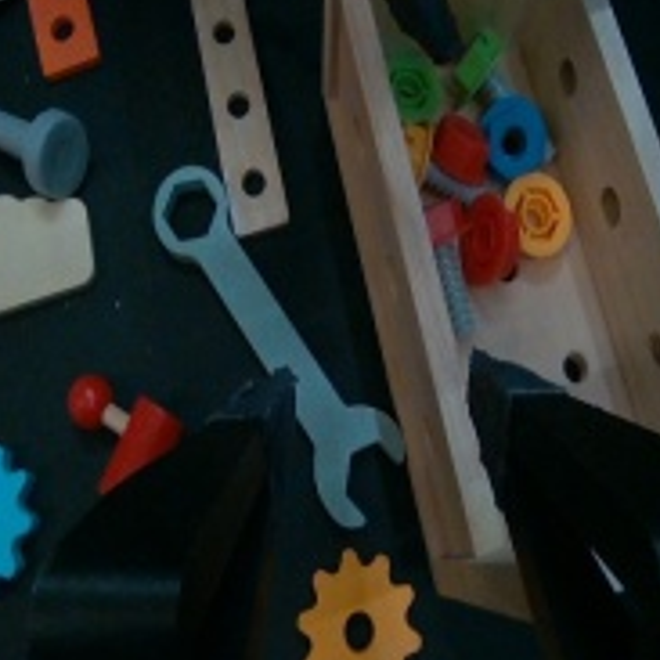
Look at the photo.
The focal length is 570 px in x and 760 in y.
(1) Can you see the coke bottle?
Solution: no
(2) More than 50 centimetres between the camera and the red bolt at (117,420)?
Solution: no
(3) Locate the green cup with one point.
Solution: can't see any green cup
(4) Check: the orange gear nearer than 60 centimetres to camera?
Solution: yes
